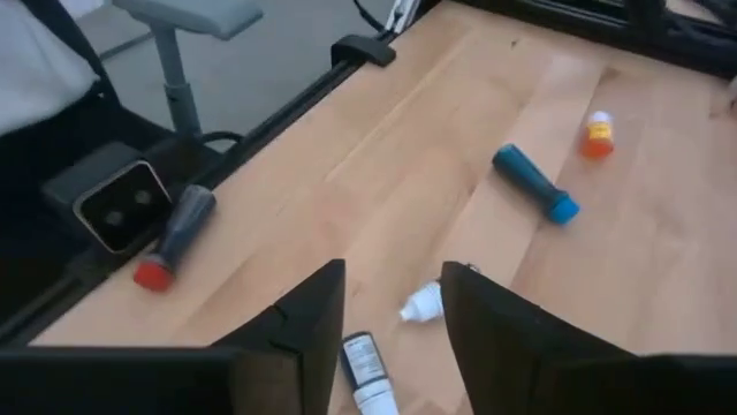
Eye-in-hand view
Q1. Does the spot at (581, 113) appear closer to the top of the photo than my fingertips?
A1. Yes.

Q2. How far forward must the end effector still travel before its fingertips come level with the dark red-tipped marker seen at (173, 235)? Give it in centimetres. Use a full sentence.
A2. Along the tool axis, the dark red-tipped marker seen at (173, 235) sits beyond the tool tip by 9.7 centimetres.

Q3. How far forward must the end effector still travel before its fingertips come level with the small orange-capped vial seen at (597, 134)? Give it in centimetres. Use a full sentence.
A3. Along the tool axis, the small orange-capped vial seen at (597, 134) sits beyond the tool tip by 18.6 centimetres.

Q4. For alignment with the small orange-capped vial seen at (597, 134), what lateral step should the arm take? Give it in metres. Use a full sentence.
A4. Lining my fingers up with the small orange-capped vial seen at (597, 134) takes a sideways move of 0.163 metres right.

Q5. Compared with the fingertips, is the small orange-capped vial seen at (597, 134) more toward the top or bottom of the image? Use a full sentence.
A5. The small orange-capped vial seen at (597, 134) is closer to the top edge than the fingertips.

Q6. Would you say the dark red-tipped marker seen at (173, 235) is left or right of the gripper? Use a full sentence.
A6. To center on the dark red-tipped marker seen at (173, 235), the arm must translate left.

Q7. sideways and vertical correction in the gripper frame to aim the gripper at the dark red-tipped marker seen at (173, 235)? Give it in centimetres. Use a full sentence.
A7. Aligning the claw with the dark red-tipped marker seen at (173, 235) in the gripper's own frame takes 12.0 centimetres left and 3.2 centimetres down.

